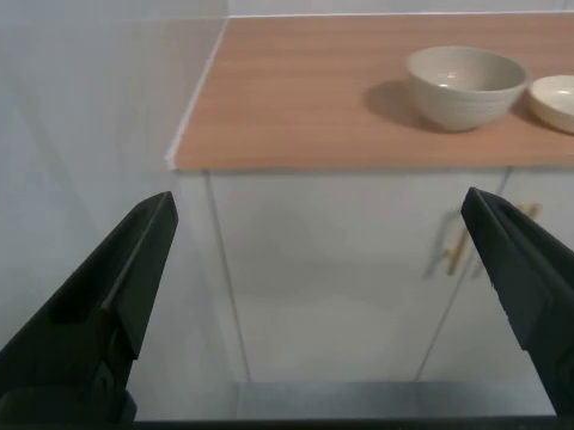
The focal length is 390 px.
Question: Is it pixel 68,252 or pixel 339,335 that's closer to the camera?
Answer: Pixel 68,252.

Question: By what amount is pixel 462,336 deeper than pixel 178,319? Roughly is fine.
Answer: 298 millimetres.

Question: What's the camera's distance to pixel 441,381? Roughly is fine.
Answer: 1011 millimetres.

Question: Distance to pixel 191,263 exceeds distance to pixel 34,296 by how much? Roughly is fine.
Answer: 322 millimetres.

Question: Please determine how far apart pixel 441,381 and pixel 191,263 are. Roughly is fine.
Answer: 806 millimetres.

